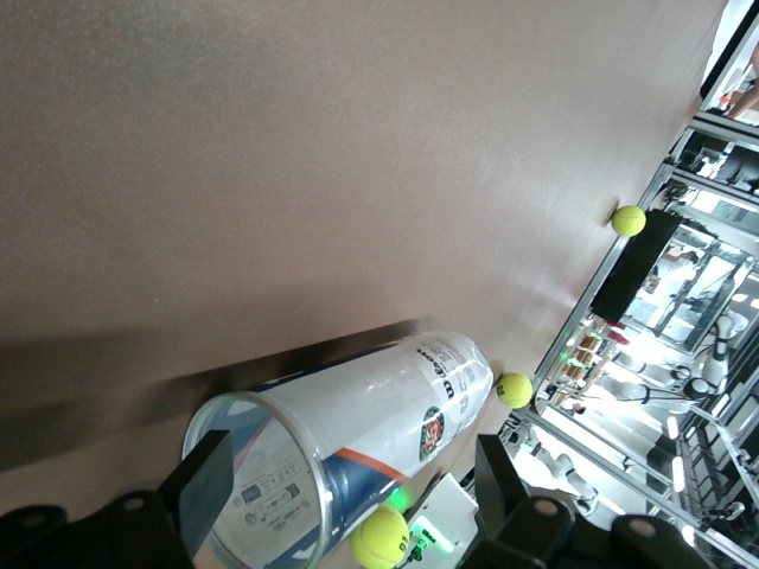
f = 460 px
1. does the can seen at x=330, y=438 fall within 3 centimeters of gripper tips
Yes
